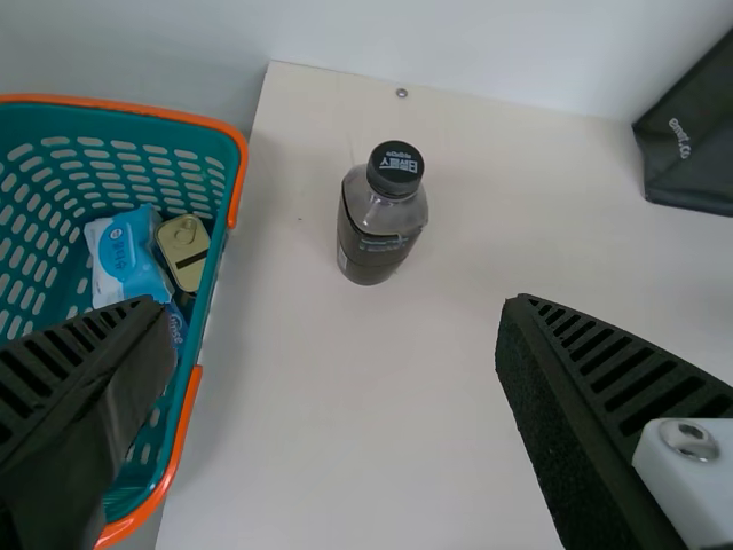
Question: Which lies at the greater depth: the bottle at x=383, y=218 or point x=329, y=309?
Answer: Point x=329, y=309.

Question: is the yellowish tin at x=184, y=251 closer than 32 cm to the camera
Answer: No.

Question: How far does point x=386, y=369 lie from the point of view of this shot?
Answer: 42.0 cm.

Question: What distance is point x=544, y=131 from the camera at?
Answer: 56.6 cm.

Question: How far away from the viewer does point x=624, y=287 sit?
Answer: 49.1 cm.

Question: What's the camera's distance to point x=121, y=196?
Answer: 55.5 cm.

